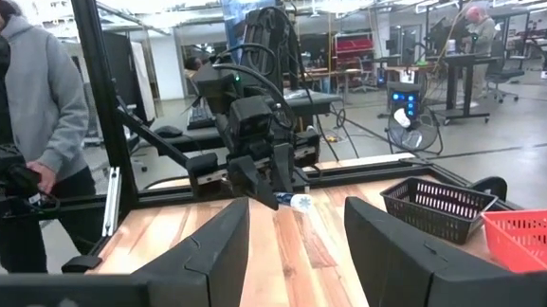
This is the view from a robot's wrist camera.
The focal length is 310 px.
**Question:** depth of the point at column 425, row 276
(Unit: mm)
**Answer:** 61mm

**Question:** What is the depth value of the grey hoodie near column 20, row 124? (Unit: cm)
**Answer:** 78.8cm

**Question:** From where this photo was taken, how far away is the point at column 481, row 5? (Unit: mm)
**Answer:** 4354mm

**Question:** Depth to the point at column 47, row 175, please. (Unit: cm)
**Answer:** 74.8cm

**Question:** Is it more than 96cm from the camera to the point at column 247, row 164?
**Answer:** no

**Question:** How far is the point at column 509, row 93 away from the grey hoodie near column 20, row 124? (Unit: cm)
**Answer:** 592.5cm

